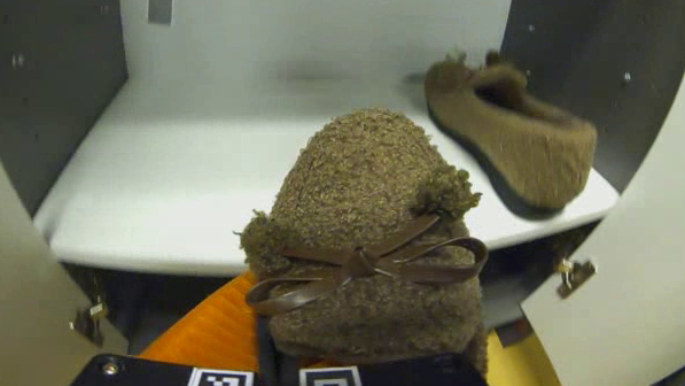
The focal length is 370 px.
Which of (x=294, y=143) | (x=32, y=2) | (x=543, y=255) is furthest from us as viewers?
(x=543, y=255)

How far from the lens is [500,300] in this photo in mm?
416

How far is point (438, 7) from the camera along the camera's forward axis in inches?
15.15

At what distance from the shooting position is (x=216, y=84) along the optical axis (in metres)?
0.382

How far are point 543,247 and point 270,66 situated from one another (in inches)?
16.10

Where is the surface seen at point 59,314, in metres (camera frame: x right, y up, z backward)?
(-0.170, -0.103, -0.173)

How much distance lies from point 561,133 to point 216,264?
0.242m

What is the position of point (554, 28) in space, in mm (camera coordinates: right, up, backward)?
(261, 194, -339)

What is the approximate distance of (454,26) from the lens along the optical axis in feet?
1.346

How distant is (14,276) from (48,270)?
3.9 centimetres

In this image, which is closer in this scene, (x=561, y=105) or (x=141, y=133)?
(x=141, y=133)

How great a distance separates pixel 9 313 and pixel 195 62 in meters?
0.359

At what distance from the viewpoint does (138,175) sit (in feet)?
0.802

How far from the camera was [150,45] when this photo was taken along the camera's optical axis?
1.124ft

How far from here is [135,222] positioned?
0.692ft

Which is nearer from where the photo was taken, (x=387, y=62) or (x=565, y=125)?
(x=565, y=125)

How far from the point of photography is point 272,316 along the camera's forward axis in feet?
0.360

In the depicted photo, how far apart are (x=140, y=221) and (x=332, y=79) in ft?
1.018

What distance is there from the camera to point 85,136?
256 mm

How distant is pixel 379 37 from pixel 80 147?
35.4cm

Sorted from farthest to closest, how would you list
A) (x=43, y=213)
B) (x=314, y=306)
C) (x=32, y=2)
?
(x=43, y=213) > (x=32, y=2) > (x=314, y=306)

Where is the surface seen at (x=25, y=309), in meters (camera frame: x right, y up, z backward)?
(-0.162, -0.087, -0.136)

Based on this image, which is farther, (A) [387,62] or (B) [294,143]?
(A) [387,62]
